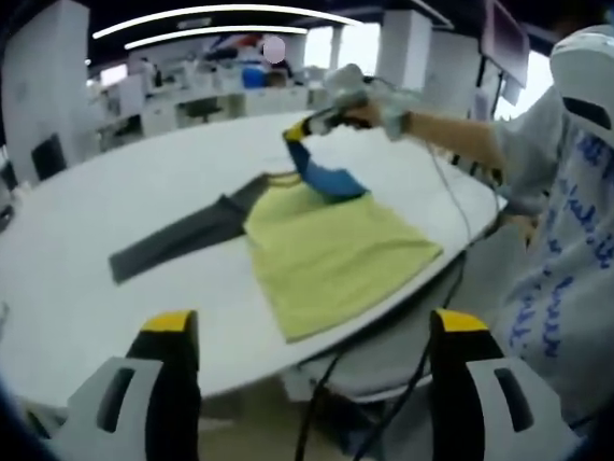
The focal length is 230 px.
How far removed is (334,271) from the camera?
0.391 meters

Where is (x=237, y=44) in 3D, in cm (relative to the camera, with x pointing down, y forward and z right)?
(-453.8, 405.6, -177.7)

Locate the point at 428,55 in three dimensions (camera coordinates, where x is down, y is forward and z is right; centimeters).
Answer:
(-373.7, 331.0, 262.0)

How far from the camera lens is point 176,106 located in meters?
1.886

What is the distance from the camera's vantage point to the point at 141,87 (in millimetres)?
1508

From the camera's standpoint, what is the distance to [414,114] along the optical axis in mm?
315

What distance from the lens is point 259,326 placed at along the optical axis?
0.308m

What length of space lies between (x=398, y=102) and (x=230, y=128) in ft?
2.862

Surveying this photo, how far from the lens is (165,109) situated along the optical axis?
176.4 cm

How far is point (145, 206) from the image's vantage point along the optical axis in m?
0.492

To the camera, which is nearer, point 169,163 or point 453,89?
point 169,163

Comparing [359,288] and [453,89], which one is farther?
[453,89]

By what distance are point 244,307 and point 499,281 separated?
16.94 inches

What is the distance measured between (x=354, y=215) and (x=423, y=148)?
0.730 metres

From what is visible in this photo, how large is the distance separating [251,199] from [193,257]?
0.673ft

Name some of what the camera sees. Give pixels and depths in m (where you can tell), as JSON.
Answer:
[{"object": "blue sleeve", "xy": [326, 175], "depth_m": 0.604}, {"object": "white tabletop", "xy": [88, 279]}]

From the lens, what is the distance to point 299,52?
454.0 centimetres
